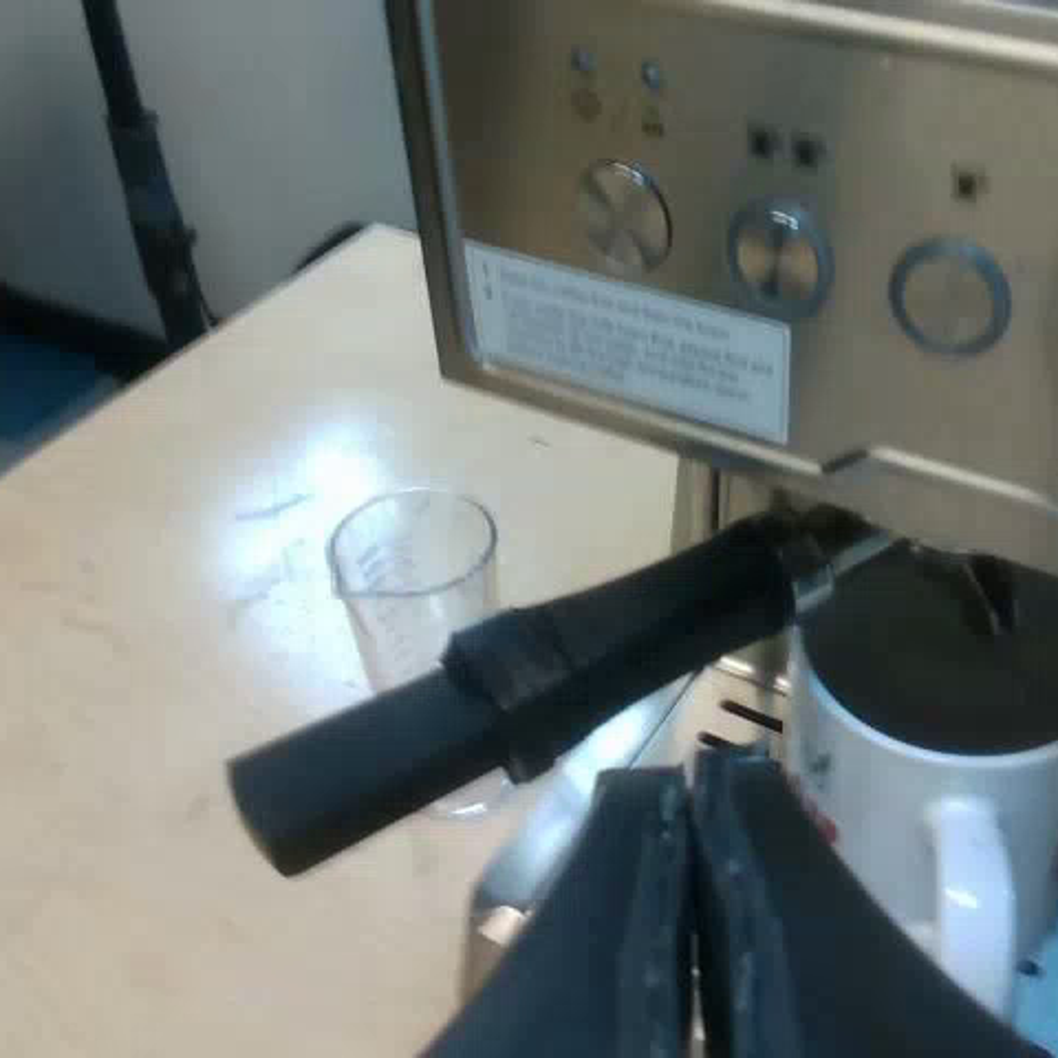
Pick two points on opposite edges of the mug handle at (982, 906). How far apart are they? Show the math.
Actual size ≈ 1.6 cm
Edges: (937, 908), (1014, 905)
Apparent size = √((1014 − 937)² + (908 − 905)²) = 77 px
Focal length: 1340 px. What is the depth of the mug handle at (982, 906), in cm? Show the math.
Depth = focal length × actual size / apparent size = 1340 × 1.6 / 77 = 27.8 cm
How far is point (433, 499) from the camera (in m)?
0.440
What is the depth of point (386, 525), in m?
0.439
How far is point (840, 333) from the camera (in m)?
0.232
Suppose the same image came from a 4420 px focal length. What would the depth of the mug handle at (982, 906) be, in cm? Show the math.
Depth = focal length × actual size / apparent size = 4420 × 1.6 / 77 = 91.8 cm
